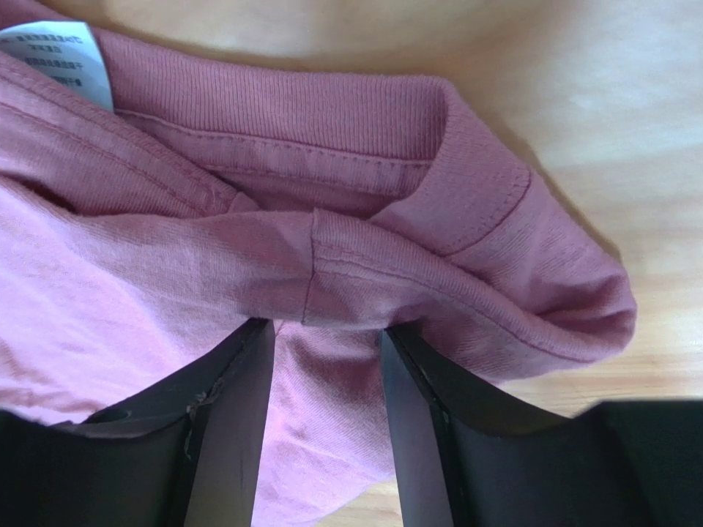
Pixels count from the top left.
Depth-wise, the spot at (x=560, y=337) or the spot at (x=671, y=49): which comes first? the spot at (x=671, y=49)
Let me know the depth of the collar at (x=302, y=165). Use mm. about 110 millimetres
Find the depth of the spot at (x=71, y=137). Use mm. about 112 millimetres
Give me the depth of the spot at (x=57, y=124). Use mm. about 110 millimetres
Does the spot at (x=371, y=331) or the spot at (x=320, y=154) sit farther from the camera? the spot at (x=371, y=331)
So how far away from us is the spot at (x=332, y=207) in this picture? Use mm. about 116 millimetres
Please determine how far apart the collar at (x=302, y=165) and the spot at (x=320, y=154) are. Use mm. about 6 millimetres
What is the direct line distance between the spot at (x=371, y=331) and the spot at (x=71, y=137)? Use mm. about 92 millimetres
